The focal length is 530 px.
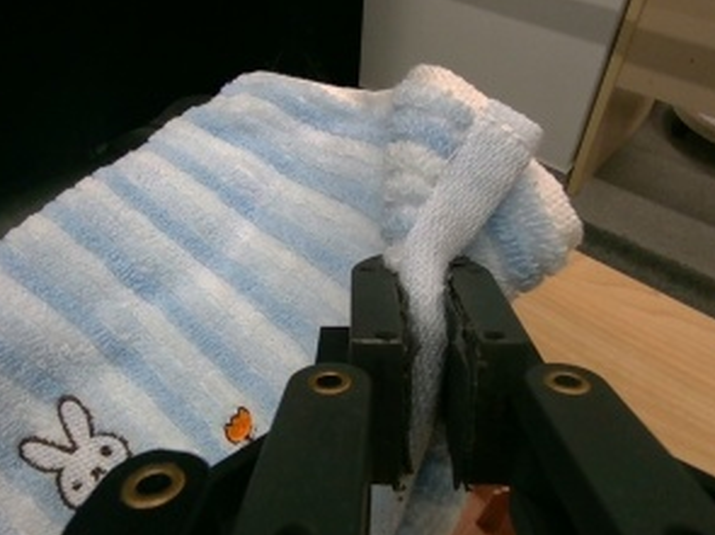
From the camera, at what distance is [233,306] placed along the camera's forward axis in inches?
5.55

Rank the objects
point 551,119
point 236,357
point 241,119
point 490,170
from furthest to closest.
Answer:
point 551,119 > point 241,119 > point 236,357 > point 490,170

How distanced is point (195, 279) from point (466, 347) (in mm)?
90

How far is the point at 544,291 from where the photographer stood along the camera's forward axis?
0.362 metres

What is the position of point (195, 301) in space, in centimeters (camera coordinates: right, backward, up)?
(-4.3, -14.2, -0.9)

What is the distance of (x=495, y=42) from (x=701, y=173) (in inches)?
29.03

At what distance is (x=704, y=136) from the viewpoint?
1.515m

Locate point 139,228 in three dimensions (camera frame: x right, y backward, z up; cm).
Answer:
(-6.2, -15.1, 1.1)

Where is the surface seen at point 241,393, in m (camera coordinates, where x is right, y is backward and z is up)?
(-0.027, -0.125, -0.030)

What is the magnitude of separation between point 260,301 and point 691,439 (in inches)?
10.52

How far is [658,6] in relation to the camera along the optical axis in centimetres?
105.6

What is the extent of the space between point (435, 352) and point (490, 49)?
135.2cm

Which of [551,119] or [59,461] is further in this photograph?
[551,119]

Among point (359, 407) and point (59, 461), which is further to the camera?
point (59, 461)

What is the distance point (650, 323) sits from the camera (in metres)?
0.343

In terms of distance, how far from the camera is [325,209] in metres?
0.160

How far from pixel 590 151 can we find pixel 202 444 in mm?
1380

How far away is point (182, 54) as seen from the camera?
1.218 m

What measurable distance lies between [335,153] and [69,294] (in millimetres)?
86

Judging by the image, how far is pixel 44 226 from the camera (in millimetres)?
144

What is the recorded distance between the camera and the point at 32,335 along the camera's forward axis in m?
0.126

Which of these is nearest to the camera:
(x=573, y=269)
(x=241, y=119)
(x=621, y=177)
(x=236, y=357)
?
(x=236, y=357)

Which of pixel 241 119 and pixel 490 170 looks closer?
pixel 490 170
